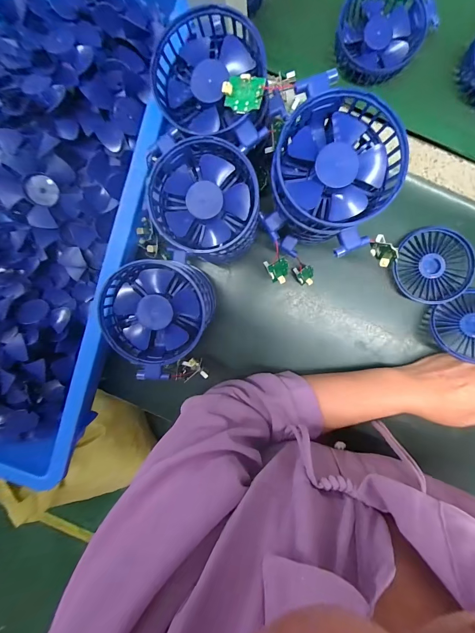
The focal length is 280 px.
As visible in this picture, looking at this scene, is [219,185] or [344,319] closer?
[219,185]

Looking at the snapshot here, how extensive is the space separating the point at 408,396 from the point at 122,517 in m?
0.310

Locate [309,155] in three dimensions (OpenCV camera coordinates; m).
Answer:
(0.054, -0.121, 0.213)

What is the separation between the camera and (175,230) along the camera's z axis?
0.250 metres

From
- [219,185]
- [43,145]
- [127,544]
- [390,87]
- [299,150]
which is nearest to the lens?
[127,544]

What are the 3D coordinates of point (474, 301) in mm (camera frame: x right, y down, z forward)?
(281, -18, 335)

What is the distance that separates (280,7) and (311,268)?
0.289 meters

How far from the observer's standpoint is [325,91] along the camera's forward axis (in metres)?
0.195

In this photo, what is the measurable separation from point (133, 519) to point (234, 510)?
0.064 meters

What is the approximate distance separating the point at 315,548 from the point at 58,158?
0.396 metres

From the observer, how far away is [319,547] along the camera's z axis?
6.82 inches

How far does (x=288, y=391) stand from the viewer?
0.312m

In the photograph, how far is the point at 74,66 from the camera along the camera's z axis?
0.903 feet

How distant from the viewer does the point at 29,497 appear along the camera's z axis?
68.8cm

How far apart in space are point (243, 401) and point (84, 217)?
26.6 cm

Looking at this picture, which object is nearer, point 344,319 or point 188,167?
point 188,167

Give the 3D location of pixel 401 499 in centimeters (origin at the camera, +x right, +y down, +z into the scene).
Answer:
(11.2, 12.5, 19.3)

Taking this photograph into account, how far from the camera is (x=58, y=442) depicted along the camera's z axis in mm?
303

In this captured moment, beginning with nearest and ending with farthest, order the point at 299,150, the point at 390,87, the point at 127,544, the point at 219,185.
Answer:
the point at 127,544, the point at 299,150, the point at 219,185, the point at 390,87

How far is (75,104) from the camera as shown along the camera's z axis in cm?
28.2

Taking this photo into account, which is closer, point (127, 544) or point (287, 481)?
point (127, 544)

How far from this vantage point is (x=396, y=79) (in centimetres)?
32.5

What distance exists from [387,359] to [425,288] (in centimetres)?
9.9
